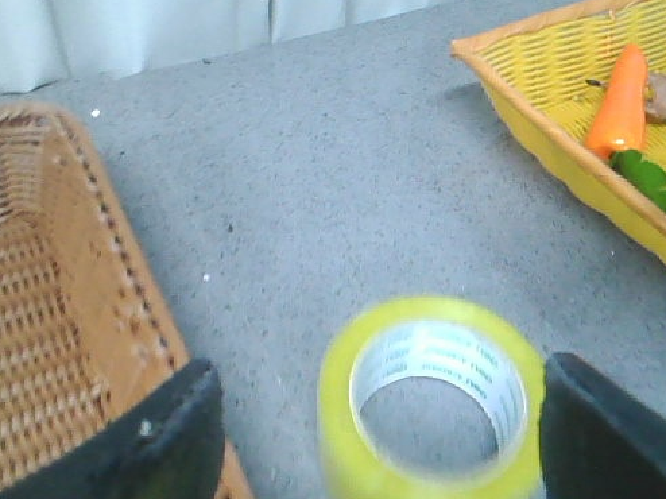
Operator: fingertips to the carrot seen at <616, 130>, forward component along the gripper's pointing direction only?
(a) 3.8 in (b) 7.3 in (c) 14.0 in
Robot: c
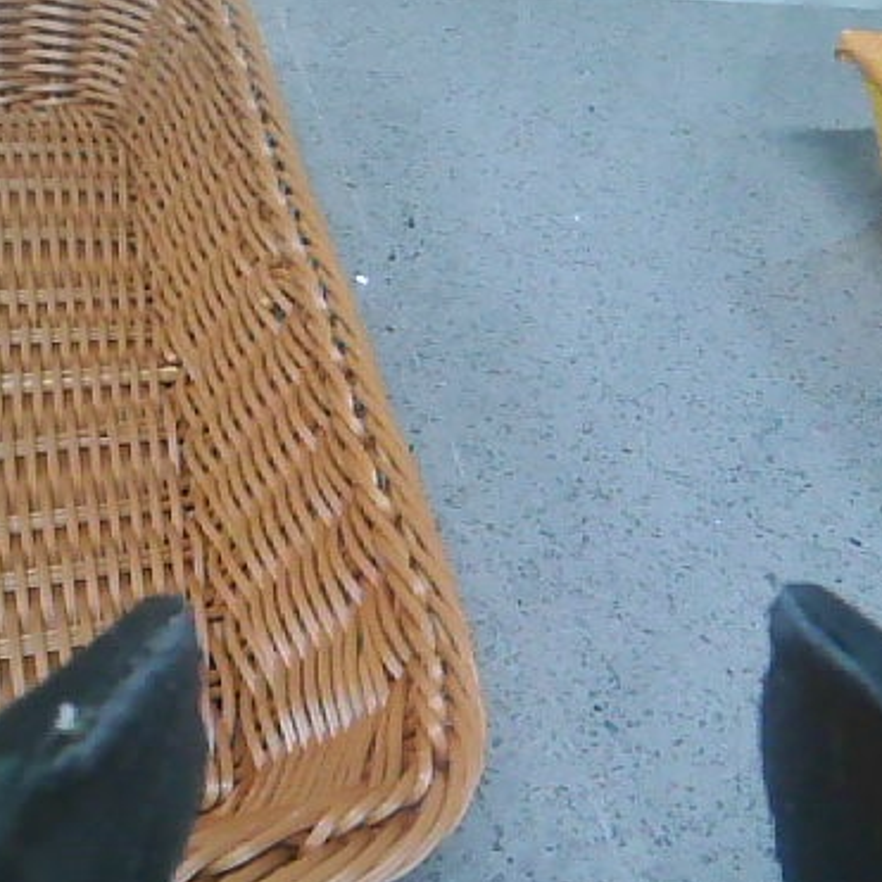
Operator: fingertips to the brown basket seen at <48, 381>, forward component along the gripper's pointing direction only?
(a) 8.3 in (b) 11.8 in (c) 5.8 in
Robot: a
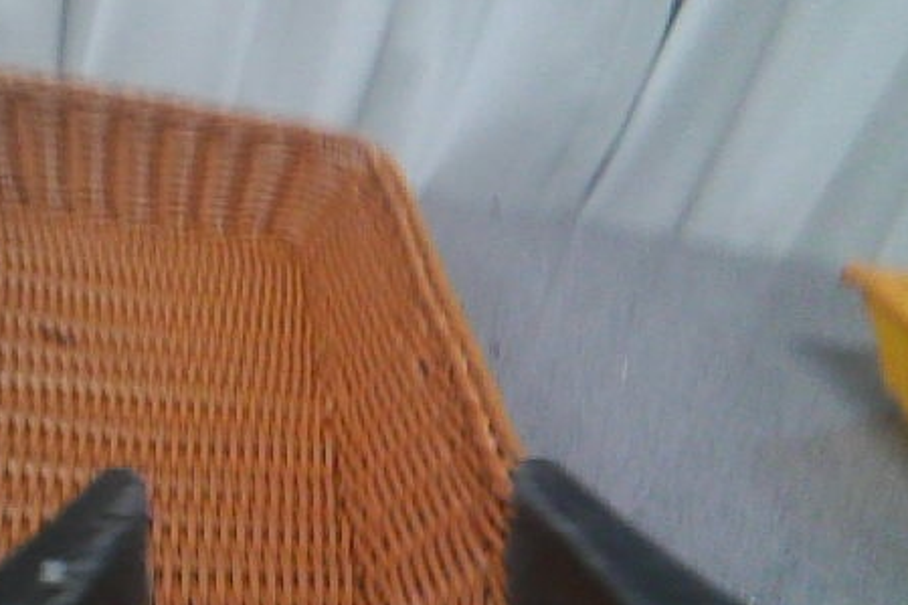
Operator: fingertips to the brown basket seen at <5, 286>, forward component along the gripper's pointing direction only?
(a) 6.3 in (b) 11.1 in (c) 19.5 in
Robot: b
